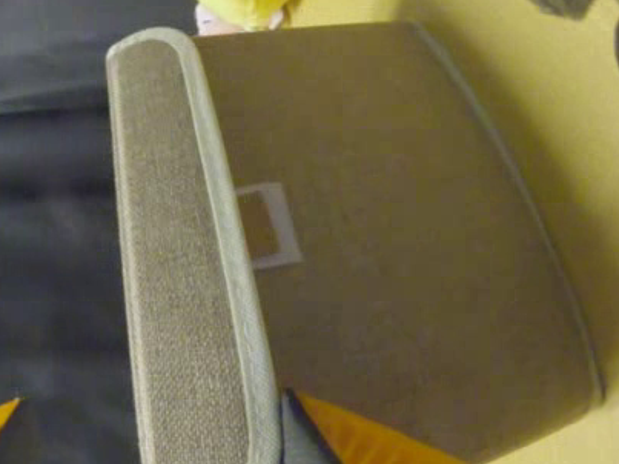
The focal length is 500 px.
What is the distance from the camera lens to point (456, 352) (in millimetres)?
192

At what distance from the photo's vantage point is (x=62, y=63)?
91.3 centimetres

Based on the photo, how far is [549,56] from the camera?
22.3cm

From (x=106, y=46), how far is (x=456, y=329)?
3.220 feet

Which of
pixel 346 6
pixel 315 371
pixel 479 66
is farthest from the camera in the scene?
pixel 346 6

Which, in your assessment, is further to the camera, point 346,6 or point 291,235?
point 346,6

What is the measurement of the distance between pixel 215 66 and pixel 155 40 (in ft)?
0.127

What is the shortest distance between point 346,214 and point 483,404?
0.106 metres

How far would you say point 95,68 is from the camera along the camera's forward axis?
95.8 centimetres

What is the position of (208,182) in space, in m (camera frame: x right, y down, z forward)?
(-0.035, -0.020, 0.173)

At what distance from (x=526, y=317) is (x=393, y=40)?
0.625 feet

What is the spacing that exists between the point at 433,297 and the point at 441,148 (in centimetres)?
8.8

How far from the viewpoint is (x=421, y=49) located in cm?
28.4

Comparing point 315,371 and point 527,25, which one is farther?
point 527,25

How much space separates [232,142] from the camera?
8.40 inches

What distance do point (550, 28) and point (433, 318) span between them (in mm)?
169

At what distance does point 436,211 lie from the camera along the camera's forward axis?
0.730ft

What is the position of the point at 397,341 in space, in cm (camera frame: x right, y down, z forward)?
(3.5, 4.7, 18.7)

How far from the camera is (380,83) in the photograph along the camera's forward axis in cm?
25.7

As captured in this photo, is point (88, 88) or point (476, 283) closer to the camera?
point (476, 283)

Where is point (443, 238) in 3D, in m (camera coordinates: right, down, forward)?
(0.059, 0.004, 0.216)

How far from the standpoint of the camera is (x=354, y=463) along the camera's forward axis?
4.35 inches

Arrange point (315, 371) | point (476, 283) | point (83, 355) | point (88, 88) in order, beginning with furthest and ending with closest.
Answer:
point (88, 88), point (83, 355), point (476, 283), point (315, 371)
